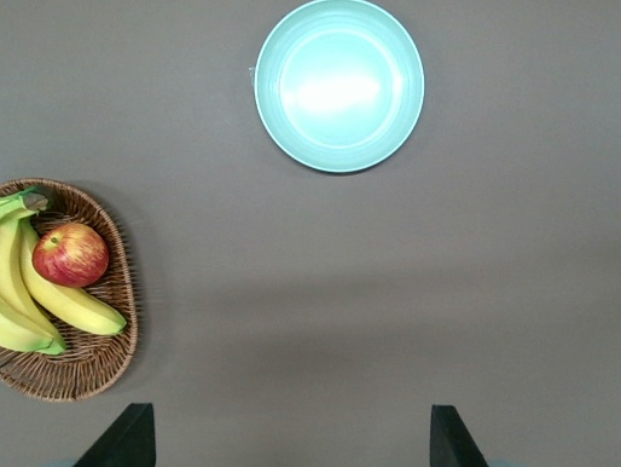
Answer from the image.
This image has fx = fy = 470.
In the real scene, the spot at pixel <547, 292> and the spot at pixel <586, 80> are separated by 266 millimeters, point to point.
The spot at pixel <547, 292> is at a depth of 591 millimeters.
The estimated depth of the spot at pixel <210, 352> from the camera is 609 millimeters.
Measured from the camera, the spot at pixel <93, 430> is 625 millimeters away.
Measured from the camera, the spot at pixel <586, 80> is 559 millimeters away.
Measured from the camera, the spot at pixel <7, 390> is 620 millimeters away.
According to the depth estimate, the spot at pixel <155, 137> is 576 millimeters from the camera.
